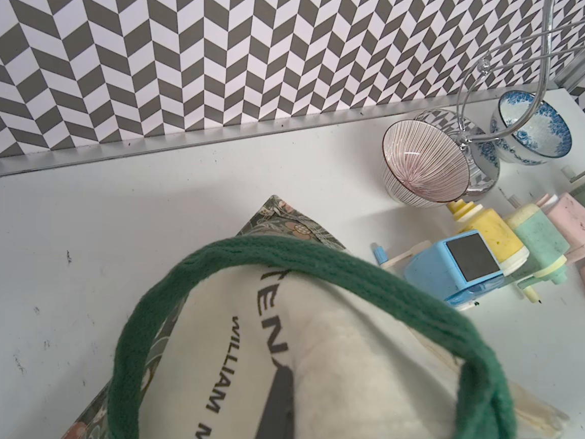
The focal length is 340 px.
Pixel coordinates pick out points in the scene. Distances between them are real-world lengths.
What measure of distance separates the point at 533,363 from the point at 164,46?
1.757ft

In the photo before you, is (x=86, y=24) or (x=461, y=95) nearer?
(x=86, y=24)

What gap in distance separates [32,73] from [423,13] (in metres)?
0.458

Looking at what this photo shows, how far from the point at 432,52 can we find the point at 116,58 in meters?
0.435

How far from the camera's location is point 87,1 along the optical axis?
0.281 metres

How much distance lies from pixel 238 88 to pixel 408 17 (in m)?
0.234

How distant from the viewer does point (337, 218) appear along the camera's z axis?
447mm

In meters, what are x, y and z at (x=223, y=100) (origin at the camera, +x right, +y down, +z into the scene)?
(-0.089, -0.142, 0.429)

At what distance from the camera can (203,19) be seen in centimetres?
33.7

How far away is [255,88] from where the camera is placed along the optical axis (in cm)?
43.5

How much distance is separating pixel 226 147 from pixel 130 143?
0.122m

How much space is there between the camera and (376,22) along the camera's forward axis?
435 mm

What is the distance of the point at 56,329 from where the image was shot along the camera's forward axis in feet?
0.955

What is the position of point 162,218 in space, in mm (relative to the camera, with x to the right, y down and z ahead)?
(-151, 0, 380)

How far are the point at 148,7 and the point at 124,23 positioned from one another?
0.088 ft

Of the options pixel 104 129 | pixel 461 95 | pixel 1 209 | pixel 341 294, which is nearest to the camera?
pixel 341 294

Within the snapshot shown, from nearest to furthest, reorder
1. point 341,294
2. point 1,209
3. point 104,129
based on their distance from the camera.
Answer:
point 341,294
point 1,209
point 104,129

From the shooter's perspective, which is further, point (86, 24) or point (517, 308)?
point (517, 308)

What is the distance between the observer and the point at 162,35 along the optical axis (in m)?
0.331

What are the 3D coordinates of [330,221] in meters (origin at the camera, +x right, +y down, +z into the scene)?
(0.048, 0.003, 0.442)

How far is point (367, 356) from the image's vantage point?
85 mm

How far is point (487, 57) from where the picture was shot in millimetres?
592

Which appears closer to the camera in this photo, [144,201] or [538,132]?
[144,201]
